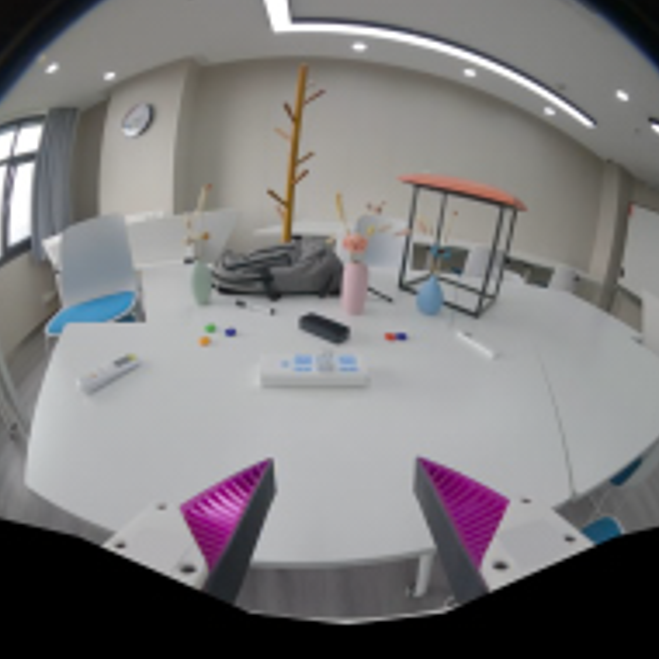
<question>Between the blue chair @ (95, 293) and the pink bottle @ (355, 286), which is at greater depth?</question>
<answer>blue chair</answer>
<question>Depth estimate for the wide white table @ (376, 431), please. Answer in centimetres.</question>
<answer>48.2</answer>
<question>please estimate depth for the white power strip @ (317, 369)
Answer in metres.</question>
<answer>0.590</answer>
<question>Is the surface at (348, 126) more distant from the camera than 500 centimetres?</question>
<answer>no</answer>
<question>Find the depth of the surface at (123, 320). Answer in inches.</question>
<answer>37.2</answer>
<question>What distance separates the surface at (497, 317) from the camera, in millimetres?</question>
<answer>1040</answer>
